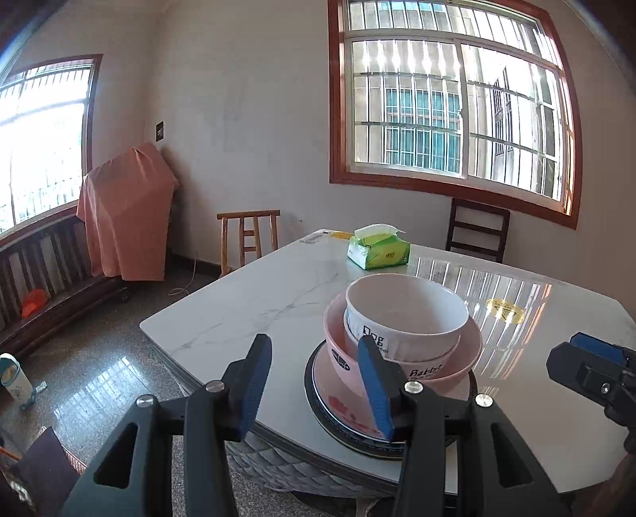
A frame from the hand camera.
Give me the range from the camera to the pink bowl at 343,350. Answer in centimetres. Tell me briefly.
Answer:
Estimated at 17.7 centimetres.
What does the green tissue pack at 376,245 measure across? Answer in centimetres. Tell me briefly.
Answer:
About 10.5 centimetres across.
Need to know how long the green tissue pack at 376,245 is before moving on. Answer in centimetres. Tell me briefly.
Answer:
Roughly 15.3 centimetres at its longest.
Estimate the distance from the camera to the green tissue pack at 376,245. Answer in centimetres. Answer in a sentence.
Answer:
It's 56.8 centimetres away.
